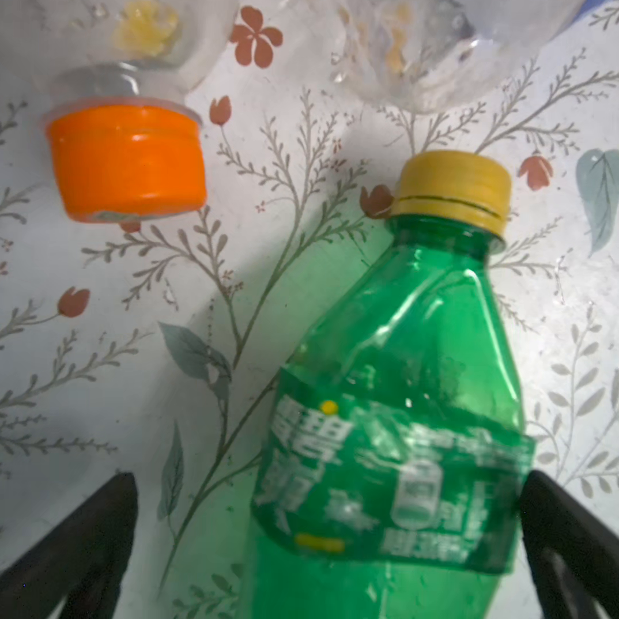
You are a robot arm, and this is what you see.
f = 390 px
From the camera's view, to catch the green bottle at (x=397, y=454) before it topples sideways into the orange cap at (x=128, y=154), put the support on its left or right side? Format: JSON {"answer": "left"}
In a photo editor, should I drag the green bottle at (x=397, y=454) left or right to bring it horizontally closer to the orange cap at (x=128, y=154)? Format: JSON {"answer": "left"}
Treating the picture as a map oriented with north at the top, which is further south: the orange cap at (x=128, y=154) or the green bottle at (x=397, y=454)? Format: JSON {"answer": "the green bottle"}
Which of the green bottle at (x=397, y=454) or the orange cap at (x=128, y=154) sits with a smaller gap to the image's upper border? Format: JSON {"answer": "the orange cap"}
